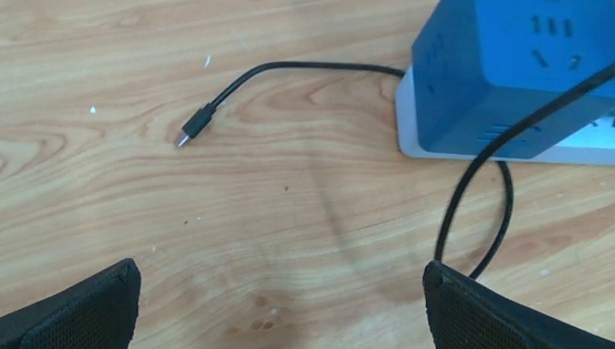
Determine the distance from pixel <550, 136> to pixel <456, 326>. [cm] Answer in a sentence.
I get 11.9 cm.
What's the distance from my viewpoint to pixel <395, 228>? [cm] Answer in a sentence.
That's 24.3 cm.
pixel <562, 309> further from lens than pixel <550, 136>
Write 1 for yes and 0 for no.
1
Camera distance of pixel <610, 207>? [cm] Answer in a sentence.
Pixel <610, 207> sits about 26.7 cm away.
